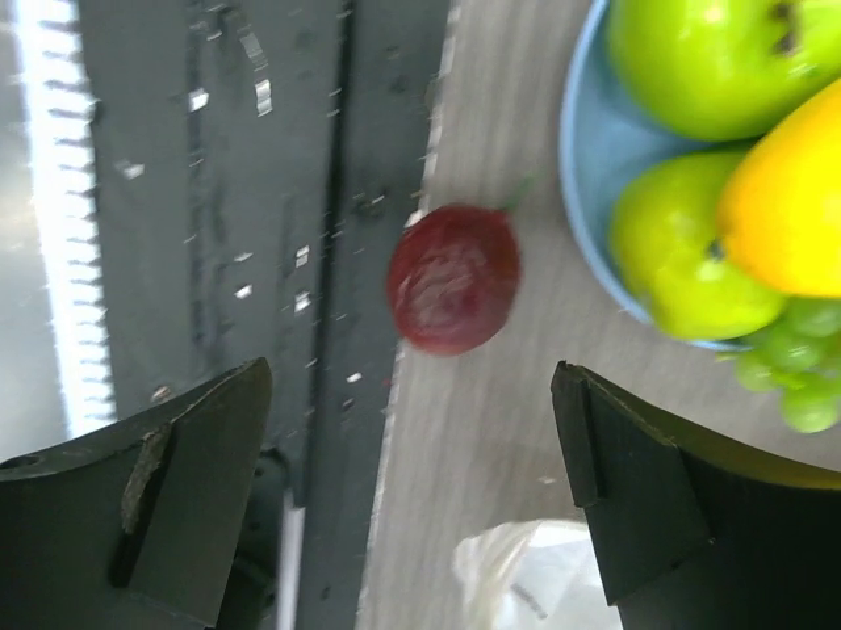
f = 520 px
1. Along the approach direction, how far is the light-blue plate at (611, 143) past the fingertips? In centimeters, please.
11.0 cm
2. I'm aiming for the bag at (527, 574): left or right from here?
right
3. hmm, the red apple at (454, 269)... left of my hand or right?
right
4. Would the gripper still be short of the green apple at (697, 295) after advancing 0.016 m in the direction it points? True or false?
true
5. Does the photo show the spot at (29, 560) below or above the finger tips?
below
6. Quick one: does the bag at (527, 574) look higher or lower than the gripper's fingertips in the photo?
lower
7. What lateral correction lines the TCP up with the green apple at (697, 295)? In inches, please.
right 3.9 in
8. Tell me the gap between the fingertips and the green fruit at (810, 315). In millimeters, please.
137 mm
